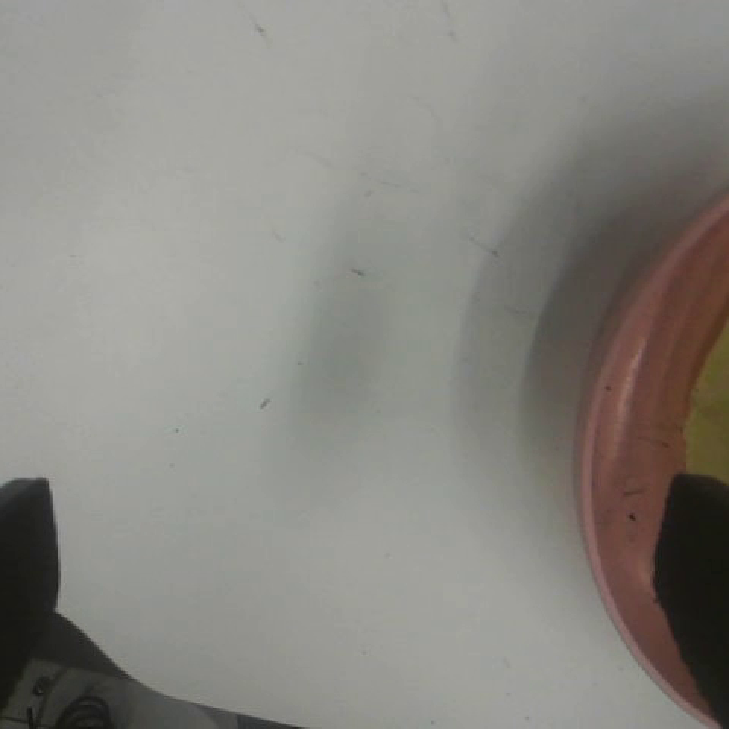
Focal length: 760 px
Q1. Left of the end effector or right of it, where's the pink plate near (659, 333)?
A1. right

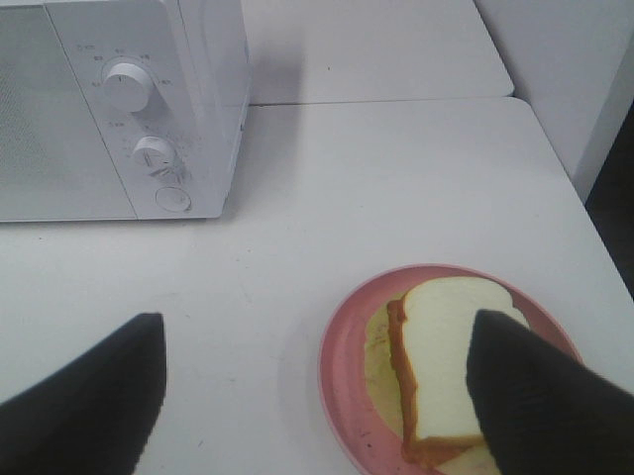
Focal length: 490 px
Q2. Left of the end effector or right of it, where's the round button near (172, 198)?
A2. left

